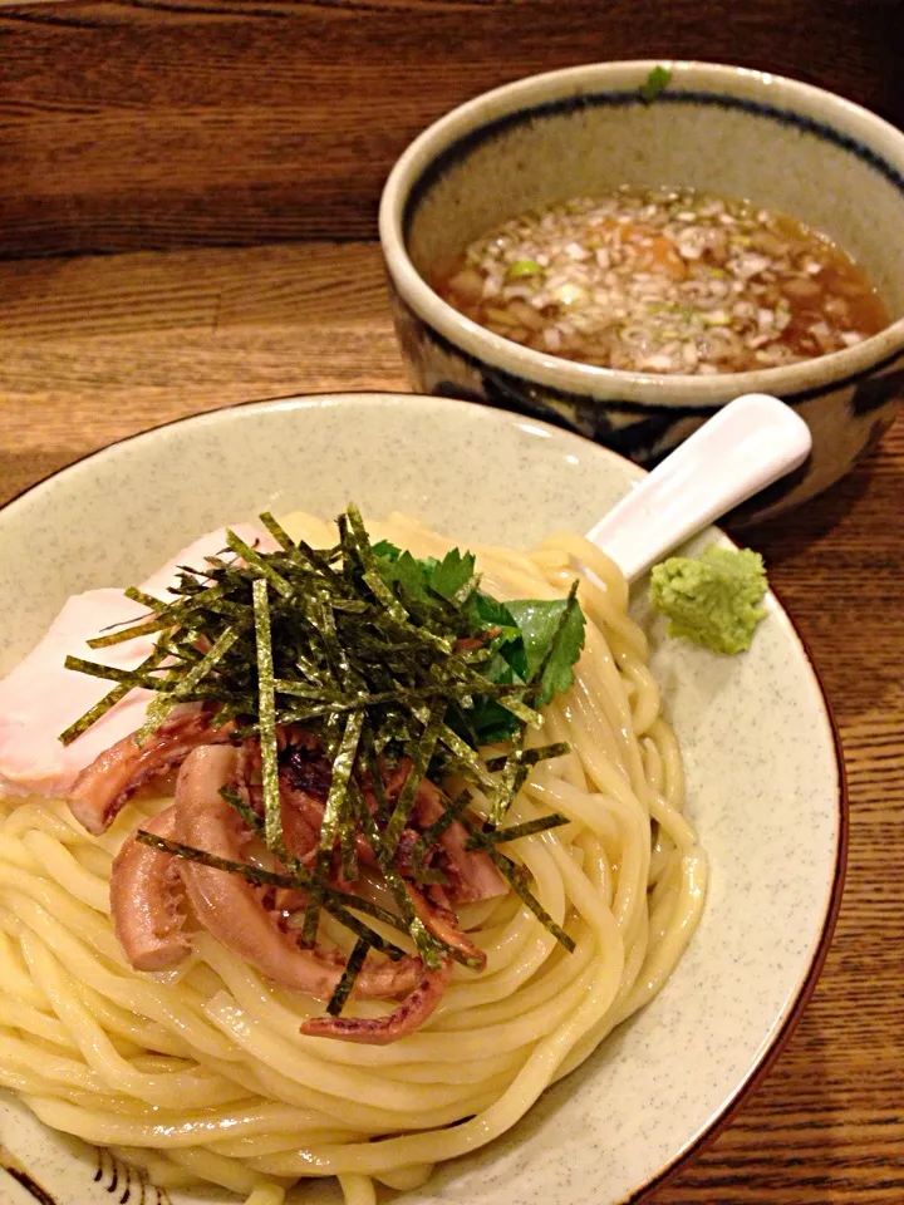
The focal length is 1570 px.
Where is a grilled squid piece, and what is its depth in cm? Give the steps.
Location: (244, 899)
Opposite edges: (176, 783), (359, 997)
Span in pixels = √((359 − 176)² + (997 − 783)²) = 282 px
Physical span ≈ 5.8 cm
Distance from the camera = focal length × physical span / span in pixels = 1570 × 5.8 / 282 = 32.3 cm
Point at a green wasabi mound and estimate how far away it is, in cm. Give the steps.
Location: (712, 596)
Opposite edges: (651, 589), (765, 608)
Span in pixels = √((765 − 651)² + (608 − 589)²) = 116 px
Physical span ≈ 2.8 cm
Distance from the camera = focal length × physical span / span in pixels = 1570 × 2.8 / 116 = 37.9 cm
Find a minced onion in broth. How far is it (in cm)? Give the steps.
Location: (666, 285)
Opposite edges: (447, 274), (880, 300)
Span in pixels = √((880 − 447)² + (300 − 274)²) = 434 px
Physical span ≈ 13.8 cm
Distance from the camera = focal length × physical span / span in pixels = 1570 × 13.8 / 434 = 49.9 cm
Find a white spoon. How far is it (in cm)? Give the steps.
Location: (703, 481)
Opposite edges: (605, 551), (794, 413)
Span in pixels = √((794 − 605)² + (551 − 413)²) = 234 px
Physical span ≈ 5.9 cm
Distance from the camera = focal length × physical span / span in pixels = 1570 × 5.9 / 234 = 39.6 cm
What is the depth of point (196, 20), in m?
0.54
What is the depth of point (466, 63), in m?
0.56
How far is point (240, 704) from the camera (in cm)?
33.9
